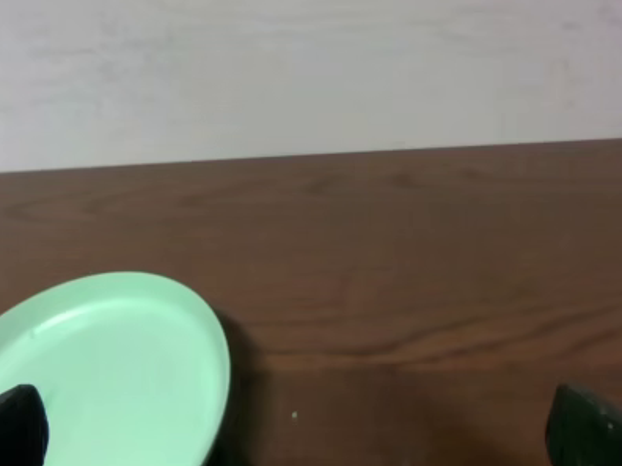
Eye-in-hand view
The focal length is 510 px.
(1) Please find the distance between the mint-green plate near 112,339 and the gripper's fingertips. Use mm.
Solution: That's about 248 mm.
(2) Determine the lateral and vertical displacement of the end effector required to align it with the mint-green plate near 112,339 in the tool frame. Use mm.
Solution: Shift 110 mm to the left and 115 mm down.
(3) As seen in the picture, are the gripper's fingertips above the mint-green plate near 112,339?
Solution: No.
